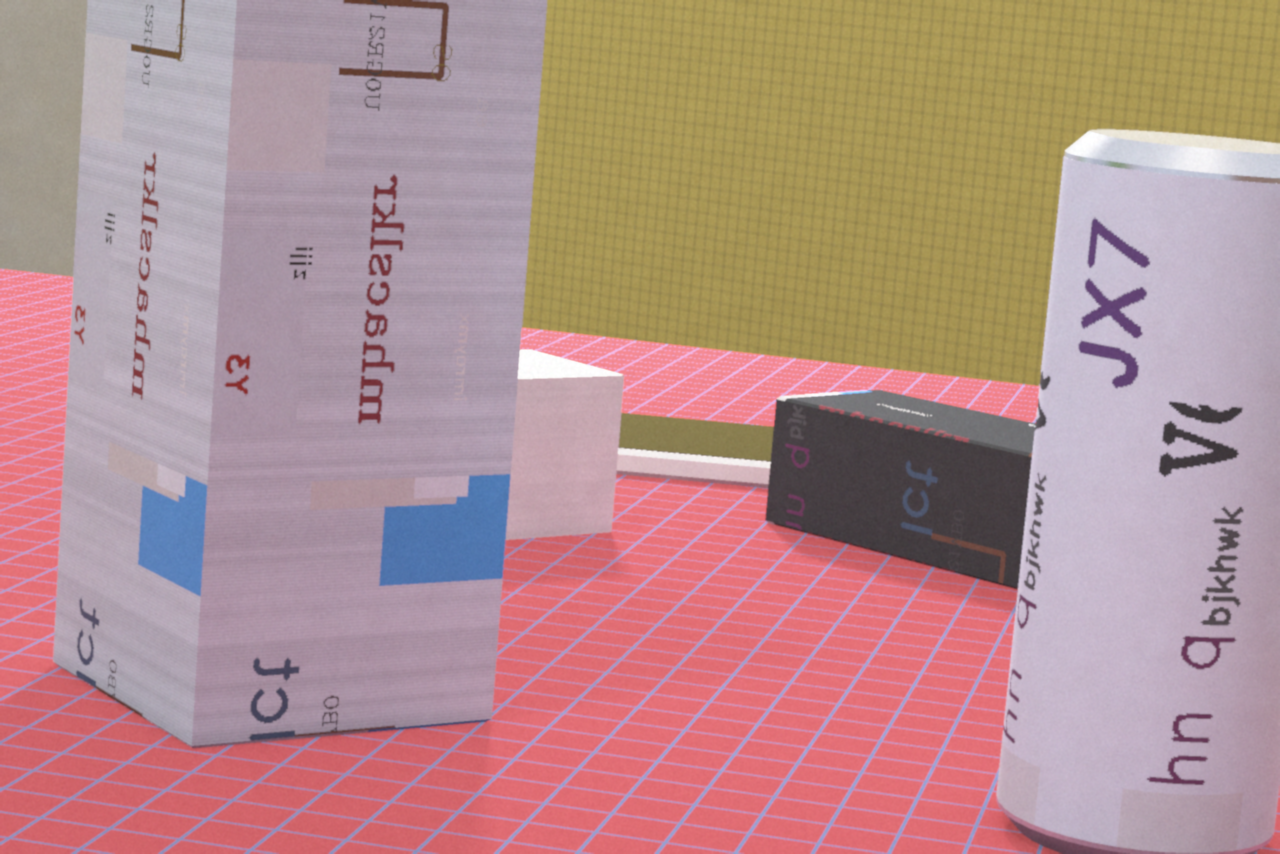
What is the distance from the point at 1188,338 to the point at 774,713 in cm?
15.2

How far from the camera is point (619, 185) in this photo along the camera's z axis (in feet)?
15.800

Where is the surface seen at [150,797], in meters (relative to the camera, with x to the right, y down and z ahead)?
(-0.090, 0.068, 0.553)

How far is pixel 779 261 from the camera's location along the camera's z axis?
4647 mm

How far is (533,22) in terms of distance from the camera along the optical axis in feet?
1.968

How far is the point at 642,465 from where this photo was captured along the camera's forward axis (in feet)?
3.015

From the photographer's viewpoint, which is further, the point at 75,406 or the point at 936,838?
the point at 75,406

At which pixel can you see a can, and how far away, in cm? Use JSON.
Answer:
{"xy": [1153, 509], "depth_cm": 54.6}

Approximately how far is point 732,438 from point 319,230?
0.387 m

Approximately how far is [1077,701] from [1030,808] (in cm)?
2.4

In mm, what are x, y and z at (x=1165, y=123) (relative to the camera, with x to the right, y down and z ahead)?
(740, -427, 4244)

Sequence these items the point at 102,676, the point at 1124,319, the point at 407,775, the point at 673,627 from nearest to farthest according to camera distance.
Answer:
1. the point at 1124,319
2. the point at 407,775
3. the point at 102,676
4. the point at 673,627

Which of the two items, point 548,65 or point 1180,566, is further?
point 548,65

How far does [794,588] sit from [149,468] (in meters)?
0.229

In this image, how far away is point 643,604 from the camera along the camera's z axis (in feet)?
2.448

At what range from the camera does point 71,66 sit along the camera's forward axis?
4.486m

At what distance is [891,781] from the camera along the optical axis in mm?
606

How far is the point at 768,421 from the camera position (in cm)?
104.7
